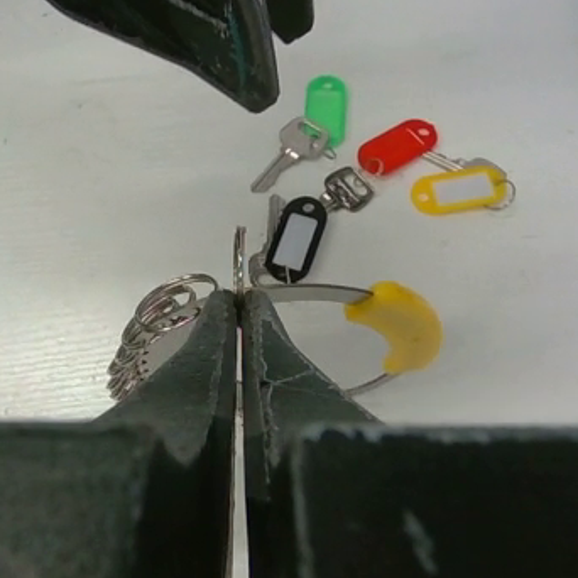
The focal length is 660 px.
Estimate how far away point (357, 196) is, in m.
0.335
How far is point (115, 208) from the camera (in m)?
0.336
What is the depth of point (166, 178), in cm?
34.3
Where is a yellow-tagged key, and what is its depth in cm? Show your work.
Location: (470, 188)
Opposite edges: (411, 199), (506, 181)
Size in pixels = √((506 - 411)² + (199 - 181)²) = 97 px
Real size ≈ 4.9 cm
Depth = focal length × real size / size in pixels = 660 × 4.9 / 97 = 33.3 cm
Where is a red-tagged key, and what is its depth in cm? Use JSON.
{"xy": [394, 149], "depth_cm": 34.6}
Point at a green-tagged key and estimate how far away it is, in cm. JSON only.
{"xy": [327, 92], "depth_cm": 36.5}
